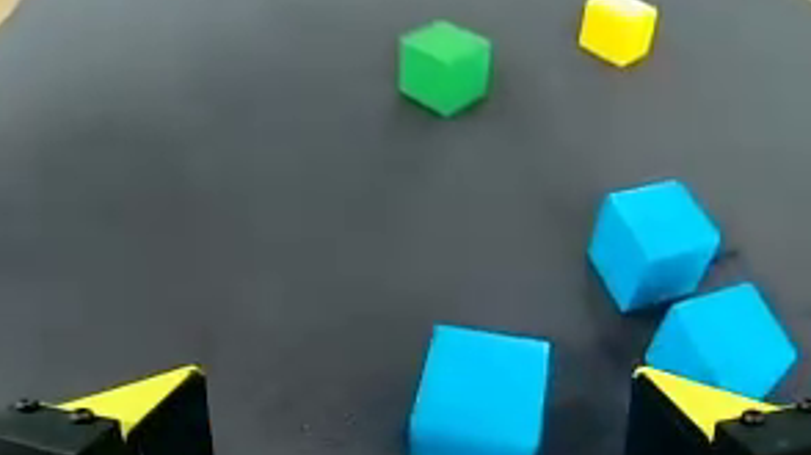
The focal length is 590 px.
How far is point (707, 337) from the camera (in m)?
0.143
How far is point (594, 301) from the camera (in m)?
0.188
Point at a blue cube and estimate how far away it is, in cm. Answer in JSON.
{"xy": [481, 398], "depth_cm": 13.1}
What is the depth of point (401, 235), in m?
0.209
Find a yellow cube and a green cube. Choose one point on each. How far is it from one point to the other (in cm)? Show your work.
Yellow cube: pixel (616, 20), depth ≈ 30.1 cm
Green cube: pixel (442, 62), depth ≈ 25.3 cm
Gap across the image ≈ 10.1 cm
Depth gap = 30.1 - 25.3 = 4.8 cm
Straight-line distance = √(gap across the image² + depth gap²) = √(10.1² + 4.8²) = 11.2 cm
